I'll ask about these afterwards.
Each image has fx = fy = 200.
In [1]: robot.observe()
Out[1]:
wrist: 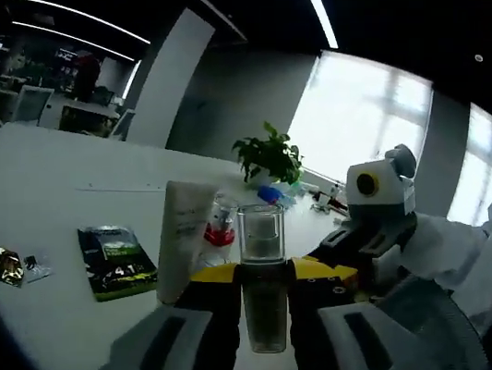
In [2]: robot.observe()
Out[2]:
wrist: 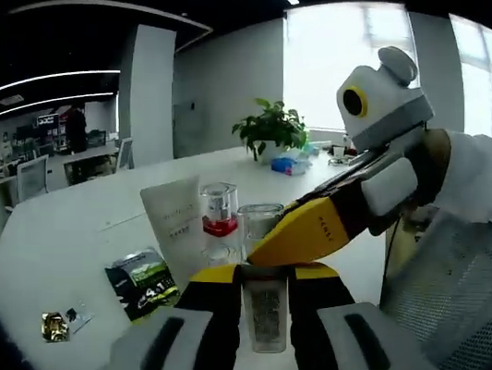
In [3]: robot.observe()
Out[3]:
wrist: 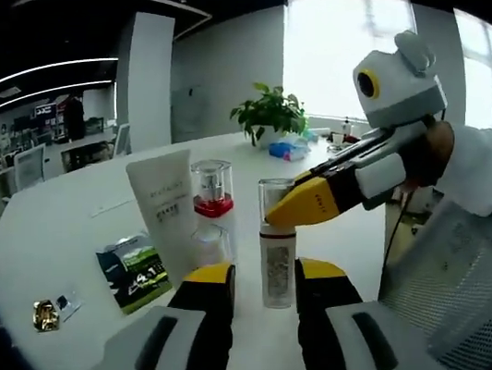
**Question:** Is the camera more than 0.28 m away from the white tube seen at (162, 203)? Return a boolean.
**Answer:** False

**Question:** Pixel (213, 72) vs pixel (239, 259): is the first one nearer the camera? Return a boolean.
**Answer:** False

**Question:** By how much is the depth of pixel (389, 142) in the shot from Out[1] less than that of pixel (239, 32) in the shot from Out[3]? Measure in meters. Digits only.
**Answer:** 0.49

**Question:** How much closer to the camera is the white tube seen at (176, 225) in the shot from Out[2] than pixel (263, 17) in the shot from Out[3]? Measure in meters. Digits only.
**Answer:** 1.93

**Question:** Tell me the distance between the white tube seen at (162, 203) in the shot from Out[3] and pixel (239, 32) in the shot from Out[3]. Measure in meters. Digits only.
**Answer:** 3.28

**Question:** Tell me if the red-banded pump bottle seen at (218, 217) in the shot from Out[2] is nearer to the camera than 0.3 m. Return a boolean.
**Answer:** True

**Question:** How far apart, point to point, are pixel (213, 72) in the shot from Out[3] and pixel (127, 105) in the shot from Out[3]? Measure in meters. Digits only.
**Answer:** 1.53

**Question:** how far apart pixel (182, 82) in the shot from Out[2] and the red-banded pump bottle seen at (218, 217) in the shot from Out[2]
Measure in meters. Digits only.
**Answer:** 4.06

